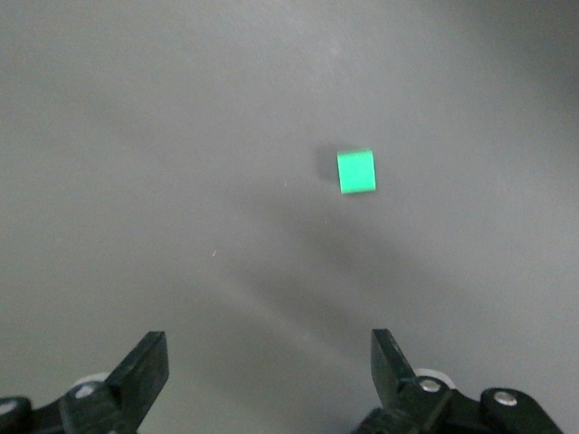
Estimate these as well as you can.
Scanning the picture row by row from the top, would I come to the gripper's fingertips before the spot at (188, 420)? Yes
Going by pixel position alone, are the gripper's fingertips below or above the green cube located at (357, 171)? Below
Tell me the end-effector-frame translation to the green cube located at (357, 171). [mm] Right 79 mm, then up 96 mm, then forward 217 mm
